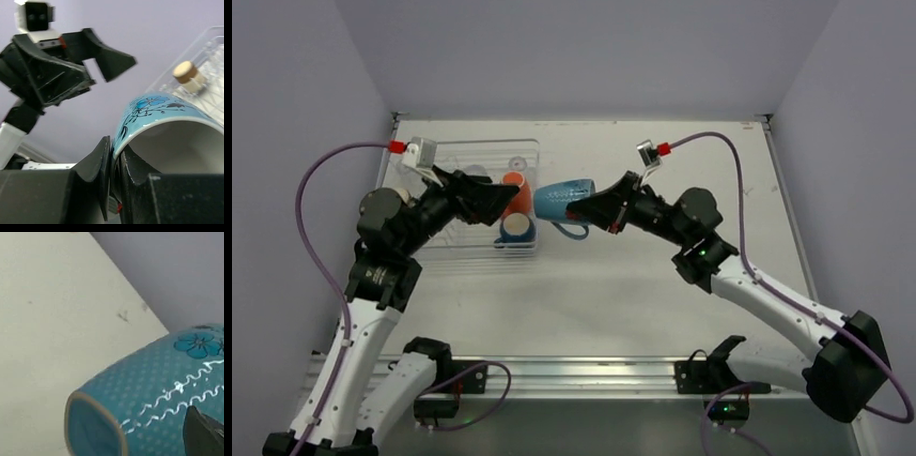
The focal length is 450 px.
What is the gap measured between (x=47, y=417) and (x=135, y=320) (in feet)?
1.11

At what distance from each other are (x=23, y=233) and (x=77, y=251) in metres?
0.12

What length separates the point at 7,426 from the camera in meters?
0.56

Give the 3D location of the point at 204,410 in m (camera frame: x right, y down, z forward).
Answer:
(0.045, 0.033, 0.222)

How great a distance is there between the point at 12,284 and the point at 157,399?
1.887 feet

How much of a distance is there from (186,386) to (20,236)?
0.69 m

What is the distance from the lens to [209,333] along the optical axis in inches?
9.97

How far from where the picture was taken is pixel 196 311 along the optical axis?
93.6 centimetres

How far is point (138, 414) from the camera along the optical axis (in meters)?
0.21

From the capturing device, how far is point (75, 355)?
2.359 ft

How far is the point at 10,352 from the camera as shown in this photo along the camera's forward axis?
2.115ft

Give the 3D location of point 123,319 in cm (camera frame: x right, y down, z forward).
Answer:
(2.0, -4.5, 85.9)

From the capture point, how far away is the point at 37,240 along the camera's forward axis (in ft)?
2.84

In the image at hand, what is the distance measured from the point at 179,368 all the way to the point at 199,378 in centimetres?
1.1

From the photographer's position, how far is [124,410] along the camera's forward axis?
0.679 feet

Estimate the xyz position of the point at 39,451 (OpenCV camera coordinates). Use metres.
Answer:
(-0.093, 0.138, 0.562)

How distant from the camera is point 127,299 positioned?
2.996ft
